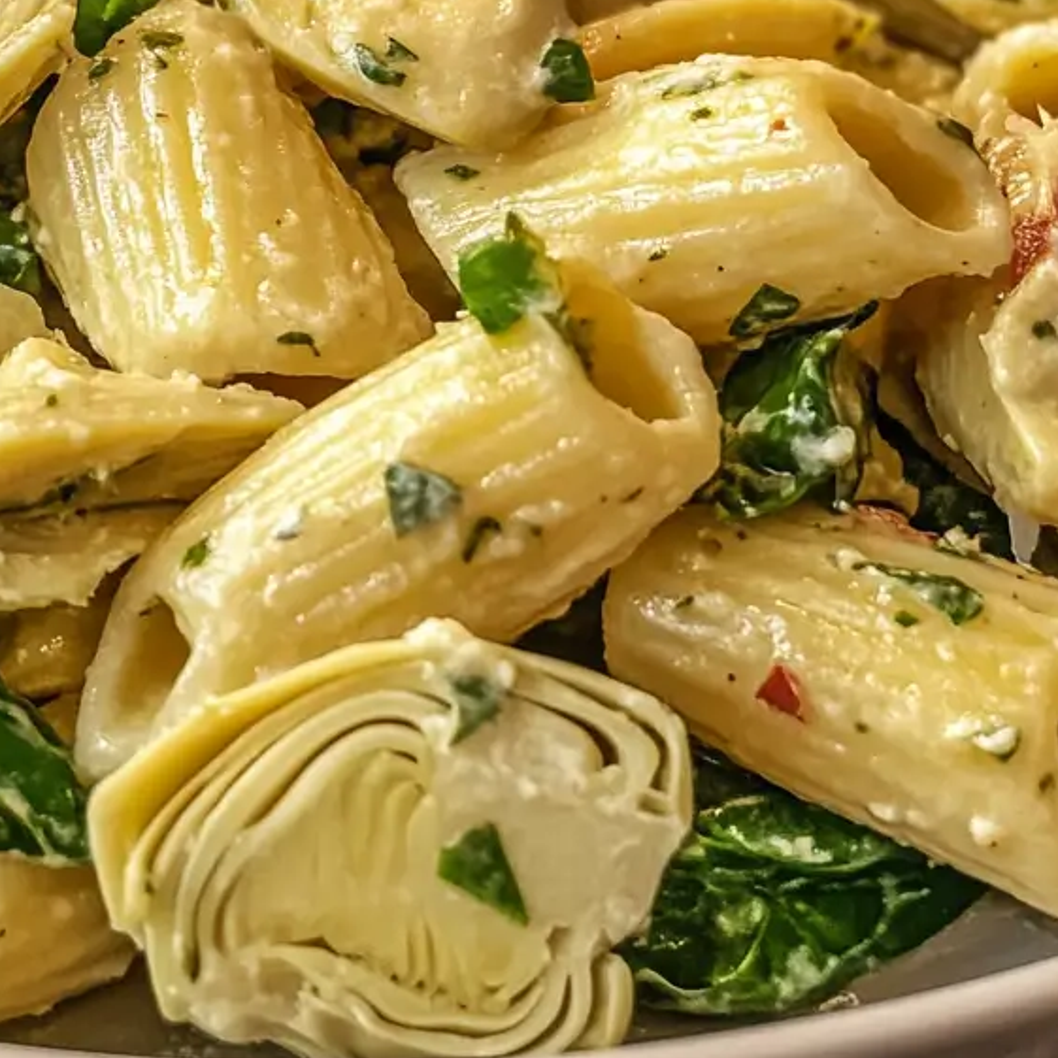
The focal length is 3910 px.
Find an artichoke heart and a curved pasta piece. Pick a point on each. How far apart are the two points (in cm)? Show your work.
Artichoke heart: pixel (400, 851), depth: about 23.1 cm
Curved pasta piece: pixel (410, 512), depth: about 23.5 cm
Difference across the image: about 1.9 cm
Depth difference = 23.5 - 23.1 = 0.4 cm
Straight-line distance = sqrt(difference across the image^2 + depth difference^2) = sqrt(1.9^2 + 0.4^2) = 1.9 cm
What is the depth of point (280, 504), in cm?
23.7
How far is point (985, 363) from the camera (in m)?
0.248
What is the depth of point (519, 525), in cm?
23.6
